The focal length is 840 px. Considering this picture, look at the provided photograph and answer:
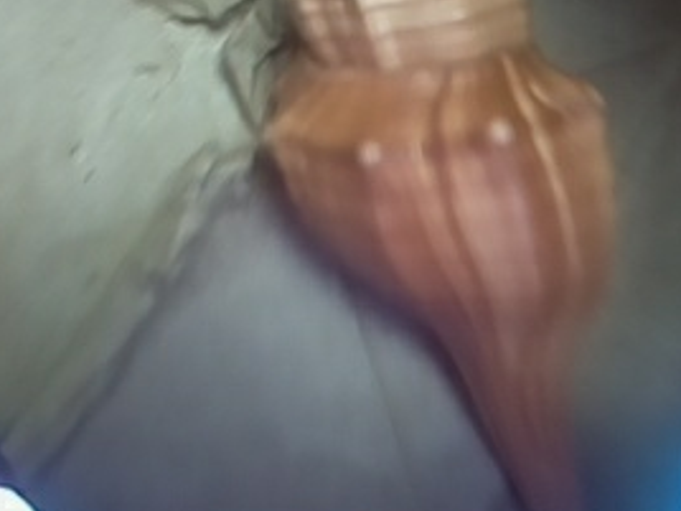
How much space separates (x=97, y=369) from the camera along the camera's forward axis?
0.098 m

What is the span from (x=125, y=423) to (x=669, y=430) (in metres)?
0.069

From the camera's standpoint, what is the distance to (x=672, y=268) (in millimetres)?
109

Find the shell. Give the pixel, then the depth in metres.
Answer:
(435, 148), 0.075 metres

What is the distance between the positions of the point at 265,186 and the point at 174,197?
0.011 meters

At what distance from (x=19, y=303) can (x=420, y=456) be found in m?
0.052

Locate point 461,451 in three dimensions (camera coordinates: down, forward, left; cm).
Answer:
(2.5, 10.7, -1.5)

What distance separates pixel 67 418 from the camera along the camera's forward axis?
0.319 ft

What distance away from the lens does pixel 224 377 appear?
0.101 m

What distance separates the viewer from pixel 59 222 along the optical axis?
0.316 ft

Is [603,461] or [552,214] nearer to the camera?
[552,214]

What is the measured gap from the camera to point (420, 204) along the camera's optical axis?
77mm

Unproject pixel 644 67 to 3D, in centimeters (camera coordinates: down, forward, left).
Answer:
(-2.4, 10.5, -3.9)

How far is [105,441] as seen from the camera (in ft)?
0.323

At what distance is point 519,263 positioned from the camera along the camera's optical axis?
0.261 ft

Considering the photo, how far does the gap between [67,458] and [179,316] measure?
0.068 ft
